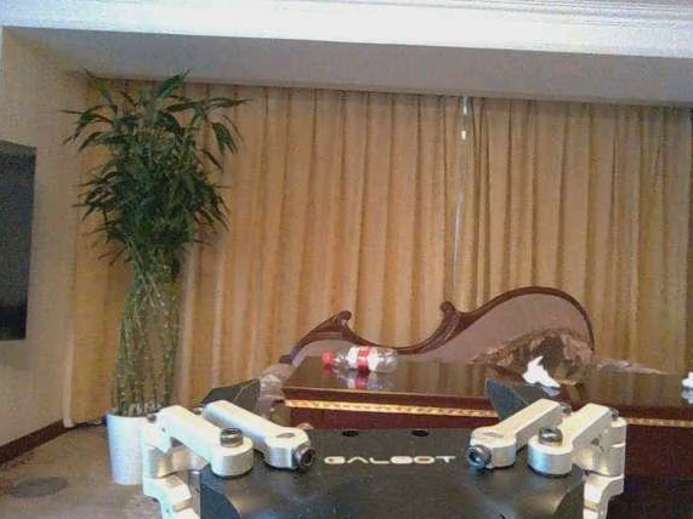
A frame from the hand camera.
Prompt: For this image, determine the depth of point <188, 44>.
Options: 17.0 feet | 8.4 feet
Response: 8.4 feet

Prompt: For this image, determine the depth of point <450, 52>.
Options: 8.2 feet | 17.1 feet
Response: 8.2 feet

Prompt: For this image, determine the depth of point <128, 160>.
Options: 14.1 feet | 2.4 feet | 4.4 feet | 7.8 feet
Response: 7.8 feet

